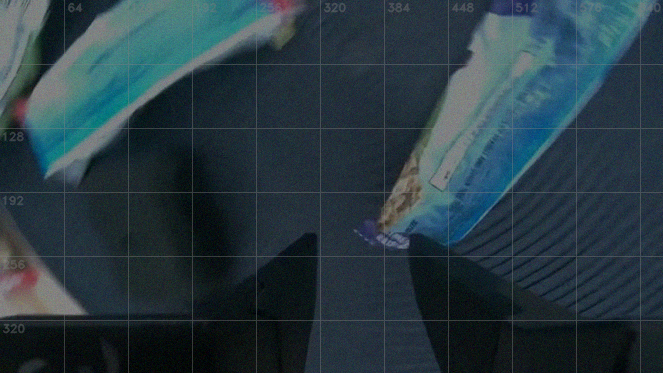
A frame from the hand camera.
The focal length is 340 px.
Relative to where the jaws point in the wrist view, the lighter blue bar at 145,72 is 5.3 cm up.
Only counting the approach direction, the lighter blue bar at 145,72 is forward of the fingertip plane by 2.2 cm.
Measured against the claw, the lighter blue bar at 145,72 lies left.
